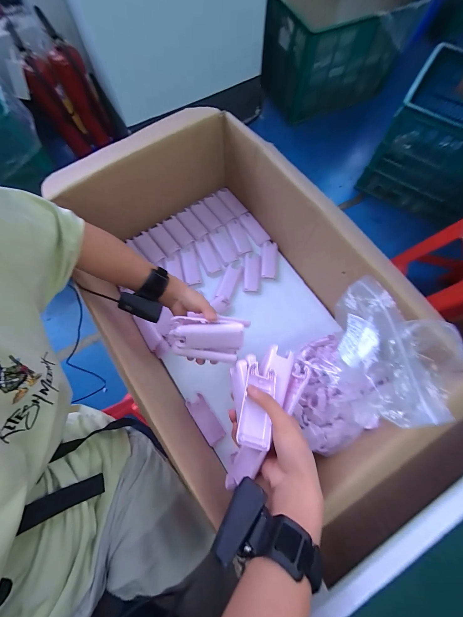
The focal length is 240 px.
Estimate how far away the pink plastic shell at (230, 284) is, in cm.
59.8
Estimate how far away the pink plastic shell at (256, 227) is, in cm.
64.9
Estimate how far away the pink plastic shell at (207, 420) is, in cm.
51.0
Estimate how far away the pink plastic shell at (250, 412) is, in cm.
32.0
